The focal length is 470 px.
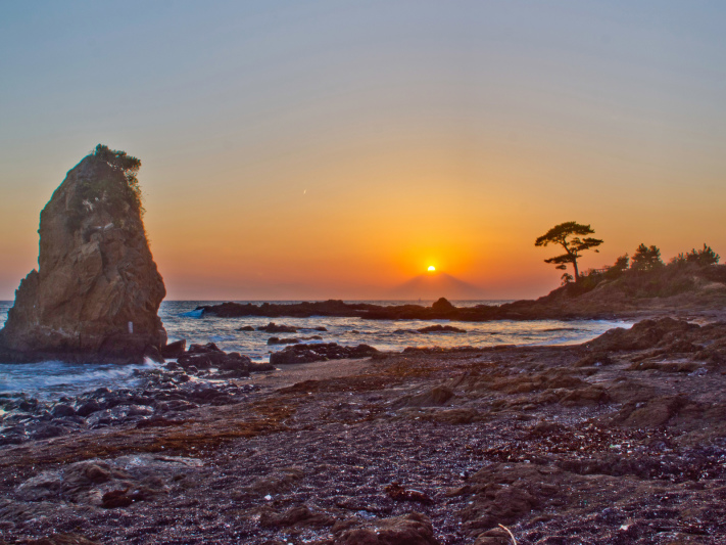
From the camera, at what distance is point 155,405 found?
1051 cm

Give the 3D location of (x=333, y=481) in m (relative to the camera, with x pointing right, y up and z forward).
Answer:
(-0.30, -2.11, 4.75)

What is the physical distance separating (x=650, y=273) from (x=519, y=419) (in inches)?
2161

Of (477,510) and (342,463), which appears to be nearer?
(477,510)

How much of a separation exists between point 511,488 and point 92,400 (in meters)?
10.1

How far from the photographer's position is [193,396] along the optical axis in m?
12.0

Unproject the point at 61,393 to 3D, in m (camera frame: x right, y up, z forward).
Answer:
(-8.40, -3.37, 13.06)

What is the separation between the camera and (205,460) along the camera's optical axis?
592cm

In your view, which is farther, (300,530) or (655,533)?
(300,530)

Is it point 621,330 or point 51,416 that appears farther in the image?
point 621,330

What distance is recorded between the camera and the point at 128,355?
62.6 feet

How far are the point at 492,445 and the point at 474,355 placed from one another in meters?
14.1

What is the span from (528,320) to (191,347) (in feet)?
115

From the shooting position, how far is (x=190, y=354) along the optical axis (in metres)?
20.5

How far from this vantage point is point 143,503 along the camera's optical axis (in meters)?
4.46

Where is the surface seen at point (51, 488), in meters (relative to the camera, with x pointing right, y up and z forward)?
(-3.34, -2.31, 5.02)

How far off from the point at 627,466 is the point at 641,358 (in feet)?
23.9

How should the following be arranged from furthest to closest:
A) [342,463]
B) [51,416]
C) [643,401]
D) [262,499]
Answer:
1. [51,416]
2. [643,401]
3. [342,463]
4. [262,499]

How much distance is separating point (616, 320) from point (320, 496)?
131ft

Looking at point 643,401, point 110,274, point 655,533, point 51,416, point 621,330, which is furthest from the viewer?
point 110,274

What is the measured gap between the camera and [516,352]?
19.2 metres

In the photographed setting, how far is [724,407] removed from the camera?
18.3 ft

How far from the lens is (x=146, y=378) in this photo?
51.6ft
